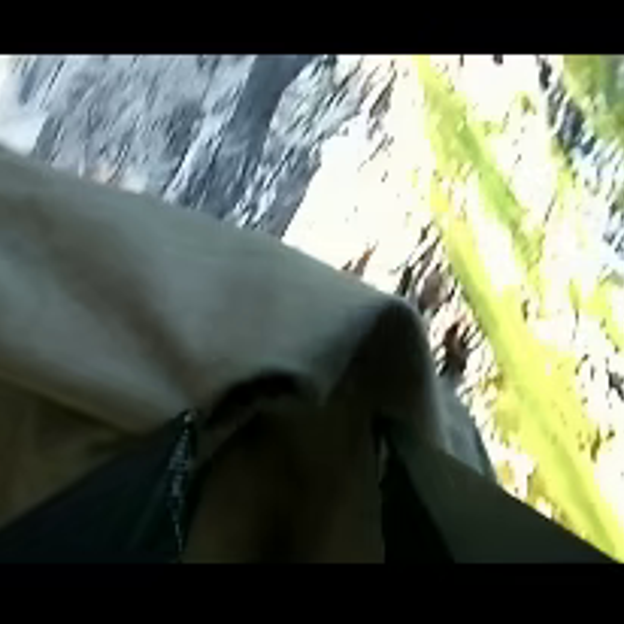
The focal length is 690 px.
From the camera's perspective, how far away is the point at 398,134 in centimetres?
29.0

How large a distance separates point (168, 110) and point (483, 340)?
0.576ft

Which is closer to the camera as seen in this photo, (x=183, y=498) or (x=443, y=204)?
(x=183, y=498)

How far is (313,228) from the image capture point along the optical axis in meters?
0.30

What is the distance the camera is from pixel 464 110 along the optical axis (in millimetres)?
283

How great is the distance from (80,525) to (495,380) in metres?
0.20

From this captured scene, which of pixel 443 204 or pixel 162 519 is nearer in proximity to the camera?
pixel 162 519

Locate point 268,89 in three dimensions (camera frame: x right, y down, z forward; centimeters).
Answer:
(-1.9, -9.8, 31.0)

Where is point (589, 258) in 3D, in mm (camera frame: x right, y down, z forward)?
(103, -19, 268)

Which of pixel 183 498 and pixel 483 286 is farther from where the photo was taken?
pixel 483 286

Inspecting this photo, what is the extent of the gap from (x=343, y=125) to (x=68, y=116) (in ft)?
0.46

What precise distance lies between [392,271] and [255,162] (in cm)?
7.8

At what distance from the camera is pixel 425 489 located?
123mm

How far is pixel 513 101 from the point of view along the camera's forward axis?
27.7cm

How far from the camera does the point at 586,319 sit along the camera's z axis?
26.8cm

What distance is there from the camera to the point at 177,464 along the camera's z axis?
0.468ft

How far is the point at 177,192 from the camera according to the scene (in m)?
0.32

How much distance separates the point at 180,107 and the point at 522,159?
15.2 centimetres

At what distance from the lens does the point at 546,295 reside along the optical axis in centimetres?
27.2

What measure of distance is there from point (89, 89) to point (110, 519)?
28.0 centimetres

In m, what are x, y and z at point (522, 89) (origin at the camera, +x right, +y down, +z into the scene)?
(0.080, -0.085, 0.276)
